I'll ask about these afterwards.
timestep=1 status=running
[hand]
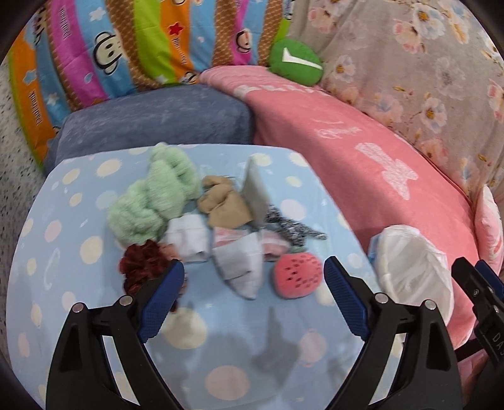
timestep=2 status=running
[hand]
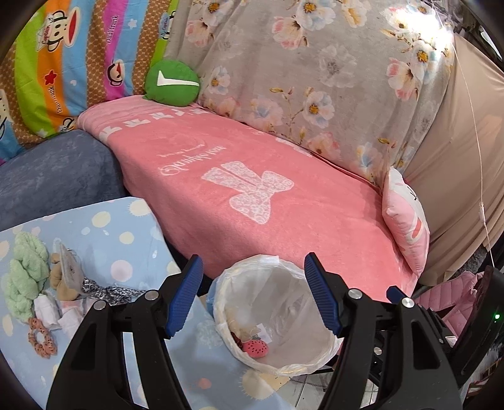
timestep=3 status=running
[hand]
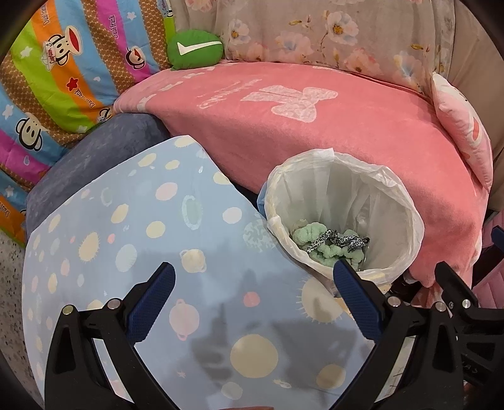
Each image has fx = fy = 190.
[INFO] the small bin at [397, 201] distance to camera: 267 millimetres.
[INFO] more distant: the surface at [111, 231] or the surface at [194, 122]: The surface at [194, 122].
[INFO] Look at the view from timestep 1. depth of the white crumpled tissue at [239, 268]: 196 millimetres.
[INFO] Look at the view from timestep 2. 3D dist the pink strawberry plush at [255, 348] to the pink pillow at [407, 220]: 630 millimetres.
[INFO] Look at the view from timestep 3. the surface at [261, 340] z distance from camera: 173 millimetres.
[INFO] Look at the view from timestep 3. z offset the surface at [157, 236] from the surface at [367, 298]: 199 millimetres.
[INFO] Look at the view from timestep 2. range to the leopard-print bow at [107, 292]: 213 millimetres.
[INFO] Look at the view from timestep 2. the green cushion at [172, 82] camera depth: 888 millimetres.
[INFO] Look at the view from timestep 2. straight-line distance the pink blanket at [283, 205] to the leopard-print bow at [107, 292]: 462 millimetres.
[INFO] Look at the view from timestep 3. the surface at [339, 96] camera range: 471 millimetres.
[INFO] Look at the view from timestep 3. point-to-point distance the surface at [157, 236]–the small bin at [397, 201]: 397 millimetres.
